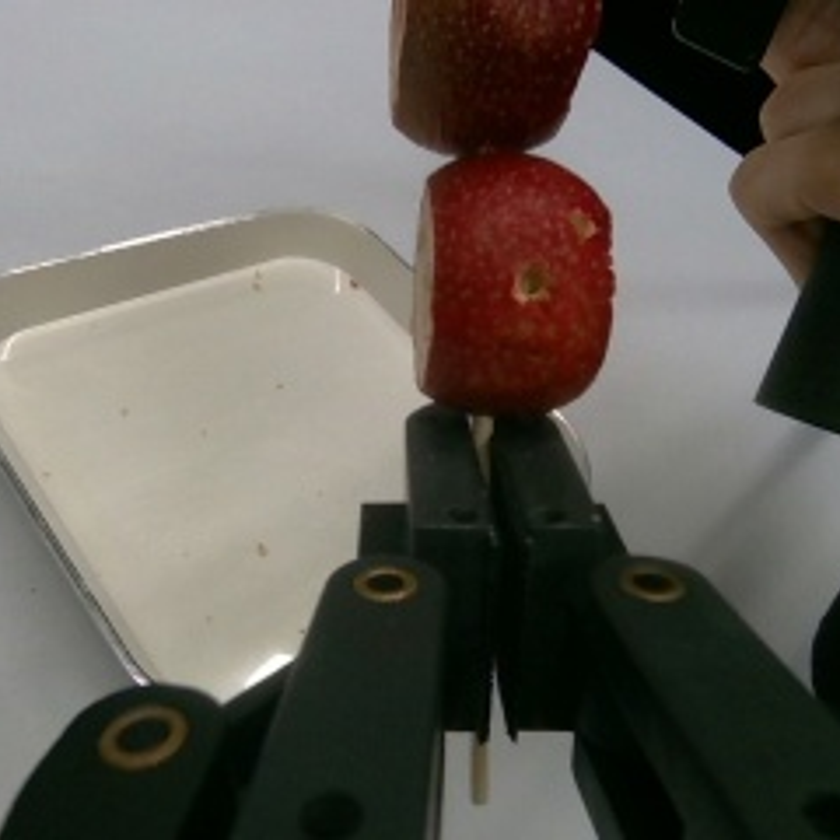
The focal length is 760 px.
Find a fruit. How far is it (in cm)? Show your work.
Location: (512, 320)
Endpoints: (508, 411), (521, 156)
Apparent size = √((521 - 508)² + (411 - 156)²) = 255 px
Real size ≈ 3.1 cm
Depth = focal length · real size / apparent size = 760 · 3.1 / 255 = 9.2 cm
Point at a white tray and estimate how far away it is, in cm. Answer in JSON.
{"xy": [176, 365], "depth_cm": 23.3}
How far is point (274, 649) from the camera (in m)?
0.184
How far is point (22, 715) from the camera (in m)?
0.160
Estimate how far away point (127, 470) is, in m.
0.204
